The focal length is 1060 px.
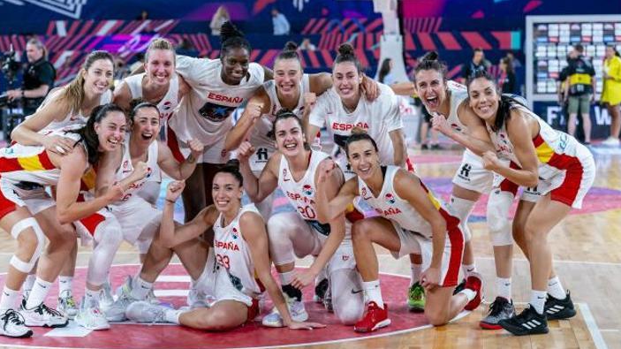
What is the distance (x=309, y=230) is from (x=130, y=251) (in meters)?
2.65

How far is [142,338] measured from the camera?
598cm

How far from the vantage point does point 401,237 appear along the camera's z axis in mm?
6596

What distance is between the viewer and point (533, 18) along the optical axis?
2152cm

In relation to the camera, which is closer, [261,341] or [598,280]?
[261,341]

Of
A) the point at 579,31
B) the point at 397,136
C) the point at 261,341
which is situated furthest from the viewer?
the point at 579,31

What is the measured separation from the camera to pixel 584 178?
639 cm

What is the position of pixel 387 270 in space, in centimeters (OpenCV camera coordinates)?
(58, 73, 804)

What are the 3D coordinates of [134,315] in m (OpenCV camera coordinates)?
(-1.07, 0.86, 6.41)

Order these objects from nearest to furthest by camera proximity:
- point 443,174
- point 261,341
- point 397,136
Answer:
point 261,341, point 397,136, point 443,174

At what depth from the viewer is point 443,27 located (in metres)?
22.8

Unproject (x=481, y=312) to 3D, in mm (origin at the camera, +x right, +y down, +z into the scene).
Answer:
(1071, 862, 6639)

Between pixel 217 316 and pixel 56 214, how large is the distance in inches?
43.8

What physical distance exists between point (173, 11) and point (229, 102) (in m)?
17.3

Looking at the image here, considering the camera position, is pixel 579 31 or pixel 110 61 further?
pixel 579 31

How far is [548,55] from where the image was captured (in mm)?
21727

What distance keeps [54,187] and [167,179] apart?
6.91 m

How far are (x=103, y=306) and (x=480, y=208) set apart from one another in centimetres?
554

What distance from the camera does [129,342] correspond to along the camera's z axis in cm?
589

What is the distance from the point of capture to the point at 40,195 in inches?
252

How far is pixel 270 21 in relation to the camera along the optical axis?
2324cm

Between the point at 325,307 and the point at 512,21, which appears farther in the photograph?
the point at 512,21

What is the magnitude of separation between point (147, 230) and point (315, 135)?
4.32ft
